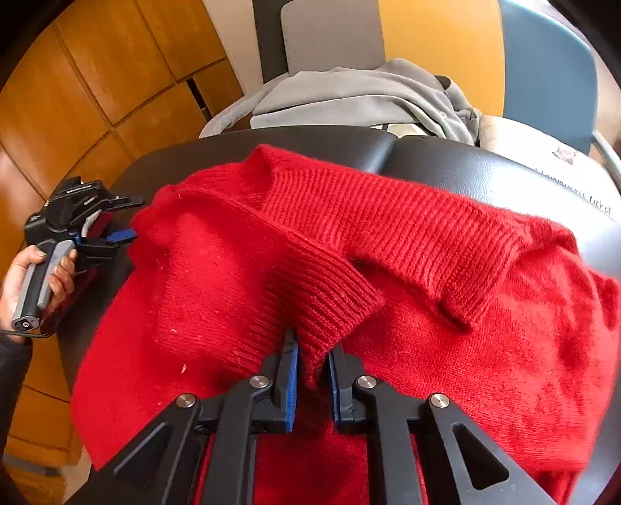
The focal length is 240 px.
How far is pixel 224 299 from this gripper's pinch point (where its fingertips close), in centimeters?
6.3

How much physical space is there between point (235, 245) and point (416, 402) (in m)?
0.149

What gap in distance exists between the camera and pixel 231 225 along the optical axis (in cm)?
17.2

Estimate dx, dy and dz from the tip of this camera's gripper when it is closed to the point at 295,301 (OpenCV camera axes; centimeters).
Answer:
(-0.9, -2.1, -0.8)

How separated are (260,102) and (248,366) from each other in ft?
2.473

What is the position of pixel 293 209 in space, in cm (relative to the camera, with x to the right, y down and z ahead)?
(-1.3, -4.6, 17.4)

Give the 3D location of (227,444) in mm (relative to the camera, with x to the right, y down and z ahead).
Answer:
(-22, 45, 48)

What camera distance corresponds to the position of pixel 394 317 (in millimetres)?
124

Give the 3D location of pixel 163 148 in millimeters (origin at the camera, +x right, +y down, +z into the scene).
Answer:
(-426, -357, 534)

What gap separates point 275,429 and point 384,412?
0.035m

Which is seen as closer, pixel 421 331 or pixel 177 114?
pixel 421 331

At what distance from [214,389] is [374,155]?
0.276 meters

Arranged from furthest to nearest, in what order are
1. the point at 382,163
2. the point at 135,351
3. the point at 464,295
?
the point at 382,163
the point at 135,351
the point at 464,295

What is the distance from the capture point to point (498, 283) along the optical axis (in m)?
0.105

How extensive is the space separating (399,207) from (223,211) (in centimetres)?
13.5

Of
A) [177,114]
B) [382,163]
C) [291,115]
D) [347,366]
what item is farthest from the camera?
[177,114]

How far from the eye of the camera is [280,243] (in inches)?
5.62

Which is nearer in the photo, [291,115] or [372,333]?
[372,333]

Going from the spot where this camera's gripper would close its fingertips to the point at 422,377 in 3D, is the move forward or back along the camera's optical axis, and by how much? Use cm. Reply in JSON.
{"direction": "back", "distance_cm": 2.3}

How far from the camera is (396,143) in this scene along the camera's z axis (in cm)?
25.6

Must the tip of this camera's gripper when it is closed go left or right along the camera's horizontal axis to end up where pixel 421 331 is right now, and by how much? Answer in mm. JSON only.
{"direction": "right", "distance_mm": 60}

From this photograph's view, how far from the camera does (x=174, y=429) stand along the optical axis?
50 mm

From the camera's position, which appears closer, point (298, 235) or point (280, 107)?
point (298, 235)

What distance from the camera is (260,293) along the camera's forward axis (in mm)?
142

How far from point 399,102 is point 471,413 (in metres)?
0.586

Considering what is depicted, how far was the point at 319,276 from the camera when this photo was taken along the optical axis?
0.389 feet

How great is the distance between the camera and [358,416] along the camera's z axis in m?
0.065
